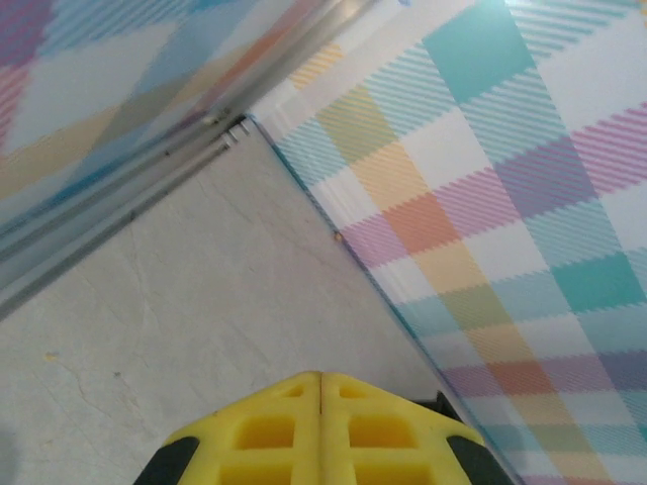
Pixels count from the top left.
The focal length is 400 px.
Q: From this vantage point, how far off is the spot at pixel (47, 228)?
A: The spot at pixel (47, 228) sits about 0.384 m away.
Q: From this vantage point, how far off is the spot at pixel (340, 274)?
A: The spot at pixel (340, 274) sits about 0.623 m away.
Q: From this vantage point, how far off is the spot at pixel (401, 349)?
A: The spot at pixel (401, 349) sits about 0.680 m away.
Q: From this vantage point, how far off is the spot at pixel (553, 78)?
A: The spot at pixel (553, 78) sits about 0.415 m away.
Q: From this vantage point, how far off is the spot at pixel (43, 241)?
A: The spot at pixel (43, 241) sits about 0.374 m away.
Q: From this vantage point, how far off is the spot at pixel (78, 154)?
A: The spot at pixel (78, 154) sits about 0.303 m away.
Q: Give me the range from the camera to the spot at pixel (195, 193).
A: The spot at pixel (195, 193) sits about 0.479 m away.
